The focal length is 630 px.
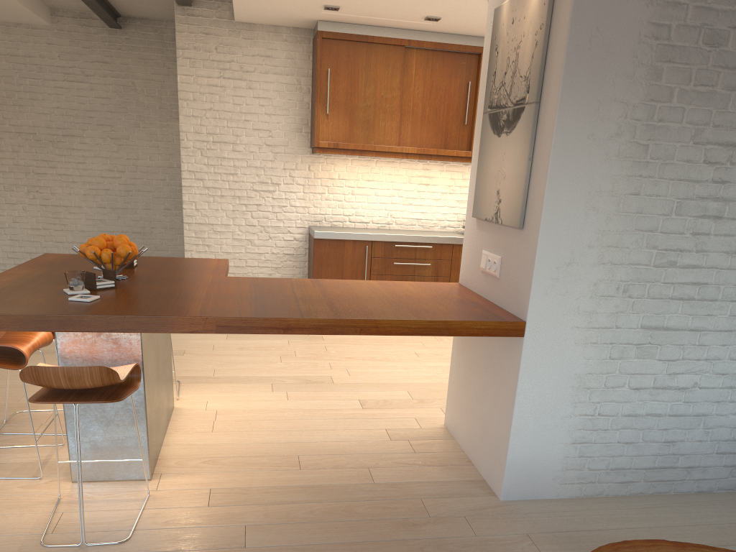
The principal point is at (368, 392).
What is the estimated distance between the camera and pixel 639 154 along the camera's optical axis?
2665 millimetres

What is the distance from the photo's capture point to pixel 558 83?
2531 millimetres

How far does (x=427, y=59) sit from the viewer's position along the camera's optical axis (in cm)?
615

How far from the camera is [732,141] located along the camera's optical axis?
2718 mm

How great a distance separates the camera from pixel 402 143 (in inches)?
251

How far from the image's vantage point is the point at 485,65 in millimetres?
3310

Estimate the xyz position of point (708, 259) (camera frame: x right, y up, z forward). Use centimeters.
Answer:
(157, 61, 289)

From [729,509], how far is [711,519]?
18 cm

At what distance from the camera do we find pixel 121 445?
3.05 meters

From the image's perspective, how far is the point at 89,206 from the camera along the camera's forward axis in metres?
7.83

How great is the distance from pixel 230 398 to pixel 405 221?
364 cm

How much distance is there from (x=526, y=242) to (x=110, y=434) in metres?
2.15

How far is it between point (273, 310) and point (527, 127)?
54.2 inches

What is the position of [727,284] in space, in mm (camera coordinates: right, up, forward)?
(1694, 508, 2951)

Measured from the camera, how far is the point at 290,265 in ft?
22.9

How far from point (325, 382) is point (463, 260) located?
1.53 meters

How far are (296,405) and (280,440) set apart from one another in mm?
579

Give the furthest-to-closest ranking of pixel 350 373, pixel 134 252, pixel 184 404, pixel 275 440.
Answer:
pixel 350 373, pixel 184 404, pixel 275 440, pixel 134 252

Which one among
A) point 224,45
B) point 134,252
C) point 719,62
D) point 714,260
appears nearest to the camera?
point 719,62

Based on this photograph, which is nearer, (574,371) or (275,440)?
(574,371)

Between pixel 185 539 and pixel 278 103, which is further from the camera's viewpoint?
pixel 278 103

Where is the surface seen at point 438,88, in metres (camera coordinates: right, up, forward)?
(0.71, 3.04, 6.26)

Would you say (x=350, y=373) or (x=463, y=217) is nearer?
(x=350, y=373)
